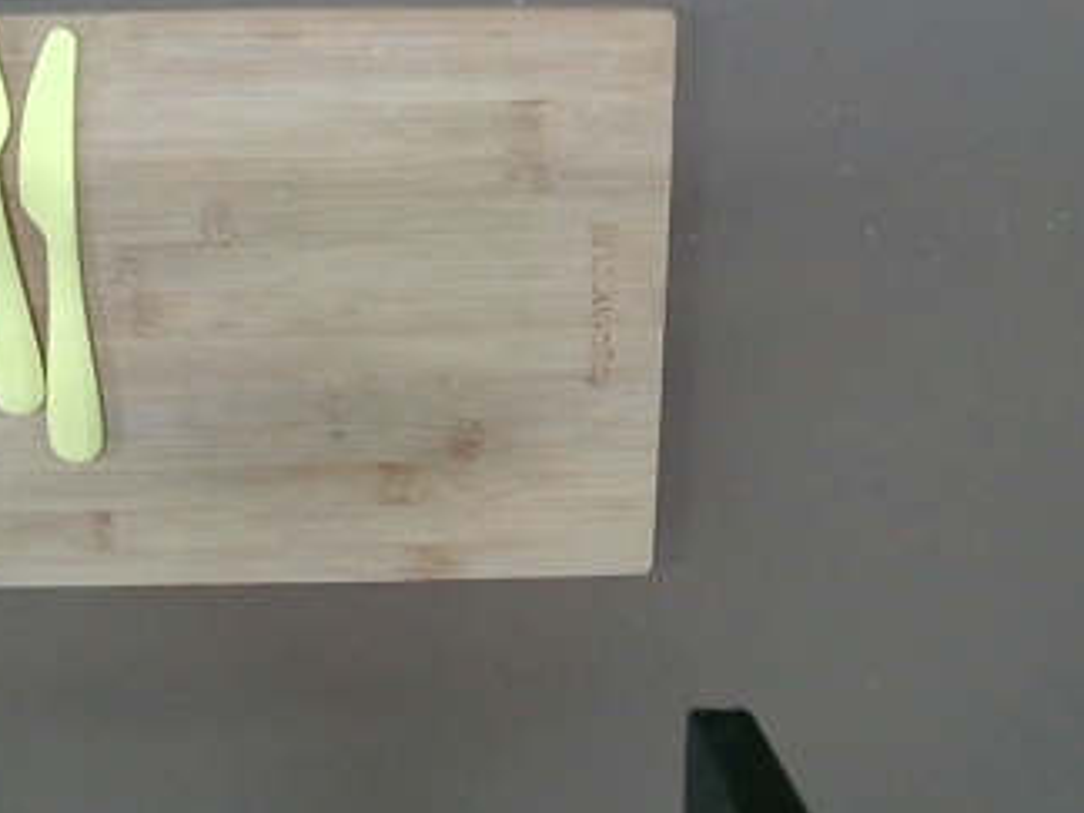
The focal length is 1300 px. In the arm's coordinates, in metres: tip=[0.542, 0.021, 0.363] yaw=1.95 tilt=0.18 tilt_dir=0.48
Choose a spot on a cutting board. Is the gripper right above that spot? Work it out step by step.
Cutting board: at (373, 232)
Going straight down, the gripper lands at: (343, 170)
Offset right in the image ≈ 0.012 m
Offset up in the image ≈ -0.025 m
Image right, in the arm's axes = (cos(yaw), sin(yaw)) = (cos(1.95), sin(1.95)) = (-0.370, 0.929)
Image up, in the arm's axes = (-sin(yaw), cos(yaw)) = (-0.929, -0.370)
Move = offset right * image right + offset up * image up = 0.012 * (-0.370, 0.929) + (-0.025) * (-0.929, -0.370) = (0.019, 0.020) m
Target = tip + move = (0.542, 0.021) + (0.019, 0.020) = (0.561, 0.041) m
Length of the move = sqrt(0.019^2 + 0.020^2) = 0.028 m
Lined up (within 0.02 m)? 0.028 >= 0.02, so no
